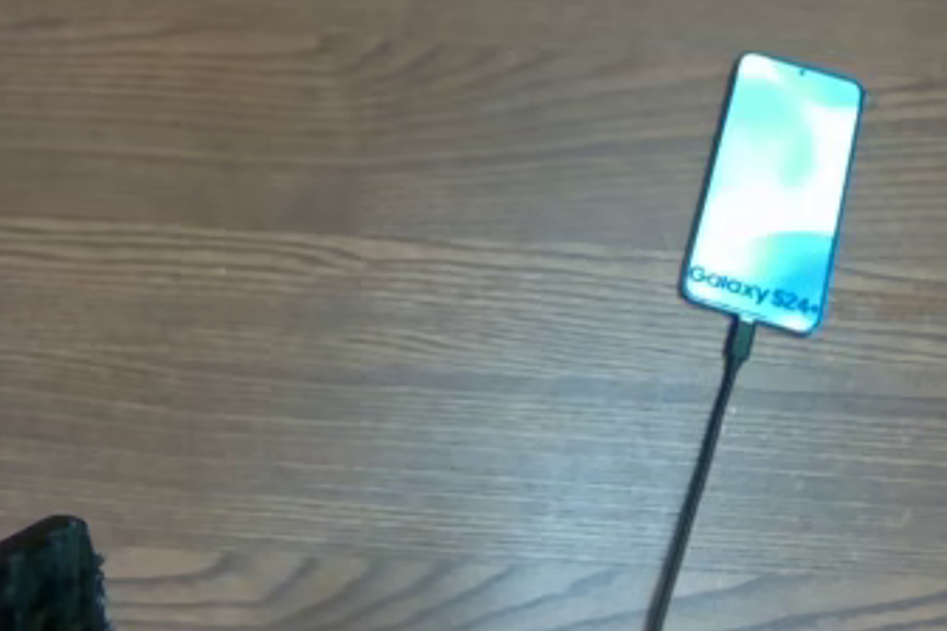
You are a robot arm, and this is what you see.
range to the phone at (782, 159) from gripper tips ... 44.4 cm.
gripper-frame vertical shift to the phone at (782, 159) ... Down: 11.0 cm.
